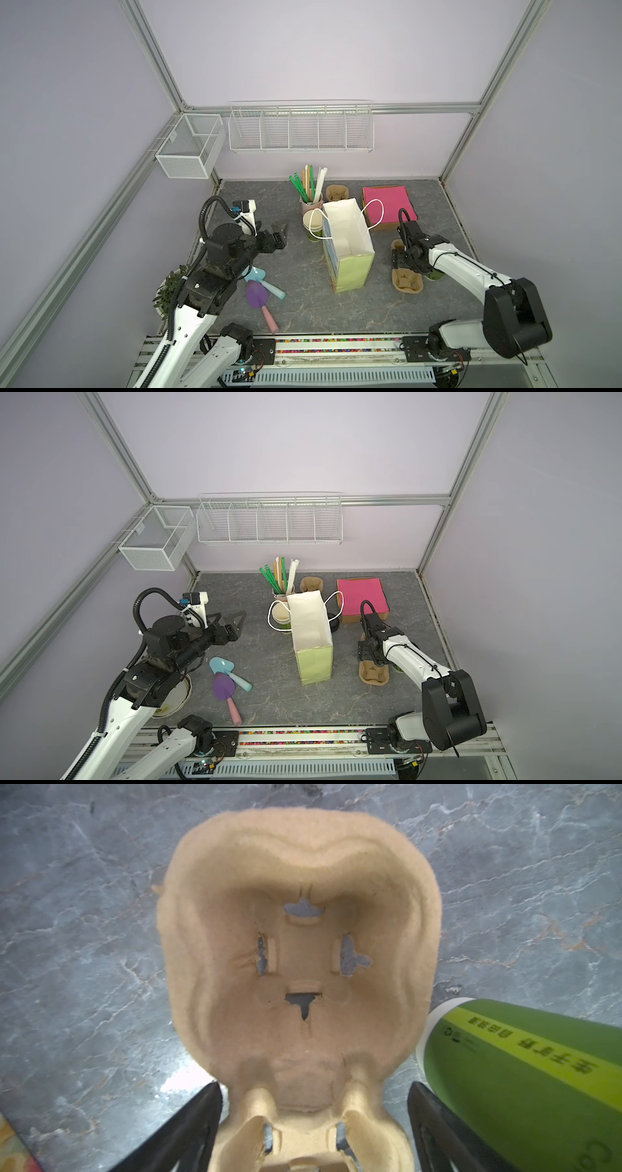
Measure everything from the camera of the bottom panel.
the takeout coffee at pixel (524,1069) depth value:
3in
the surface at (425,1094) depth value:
3in
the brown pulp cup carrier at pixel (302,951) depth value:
5in
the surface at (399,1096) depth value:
6in
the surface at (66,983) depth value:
5in
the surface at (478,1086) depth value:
3in
